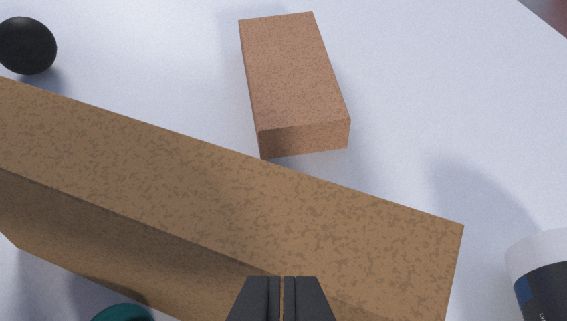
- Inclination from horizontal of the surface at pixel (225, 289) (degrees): 90
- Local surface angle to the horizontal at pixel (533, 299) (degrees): 72
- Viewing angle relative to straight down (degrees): 38
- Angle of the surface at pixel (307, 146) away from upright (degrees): 0
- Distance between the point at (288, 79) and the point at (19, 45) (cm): 18
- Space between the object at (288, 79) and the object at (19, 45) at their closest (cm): 13
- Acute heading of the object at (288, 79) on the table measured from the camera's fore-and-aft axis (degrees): 8
